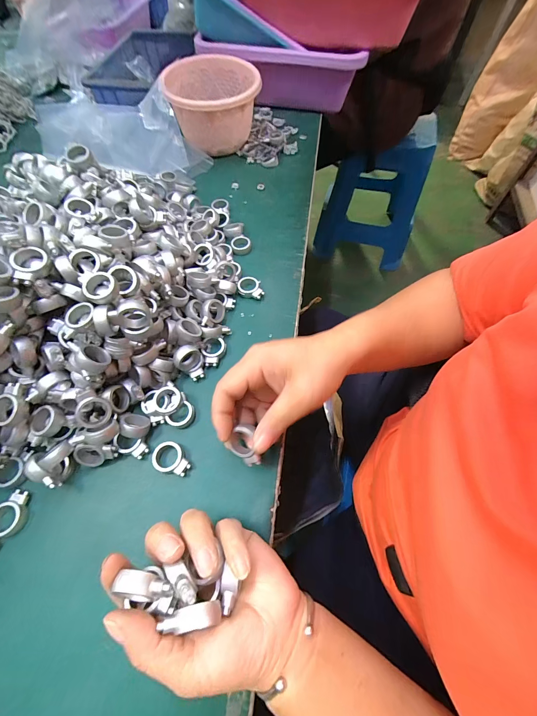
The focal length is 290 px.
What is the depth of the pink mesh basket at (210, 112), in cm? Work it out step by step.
Edge pixels: (212, 54), (212, 157)
Physical size ≈ 17.0 cm
Size in pixels = 157 - 54 = 103 px
Depth = focal length × physical size / size in pixels = 290 × 17.0 / 103 = 47.9 cm
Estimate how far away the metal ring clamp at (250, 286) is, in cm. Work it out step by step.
Edge pixels: (237, 291), (263, 291)
Physical size ≈ 3.2 cm
Size in pixels = 263 - 237 = 26 px
Depth = focal length × physical size / size in pixels = 290 × 3.2 / 26 = 35.7 cm
